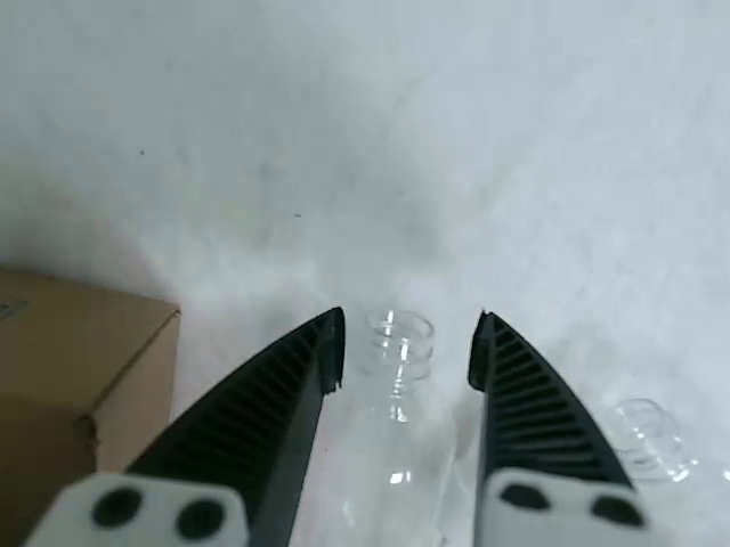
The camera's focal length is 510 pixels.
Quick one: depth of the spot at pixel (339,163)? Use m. 0.129
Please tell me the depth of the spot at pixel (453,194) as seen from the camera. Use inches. 5.2
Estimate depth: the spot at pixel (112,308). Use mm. 133
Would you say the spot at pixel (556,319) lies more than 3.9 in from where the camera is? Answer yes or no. Yes.
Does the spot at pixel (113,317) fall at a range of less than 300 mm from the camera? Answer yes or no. Yes.
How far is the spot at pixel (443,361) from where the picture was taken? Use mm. 150
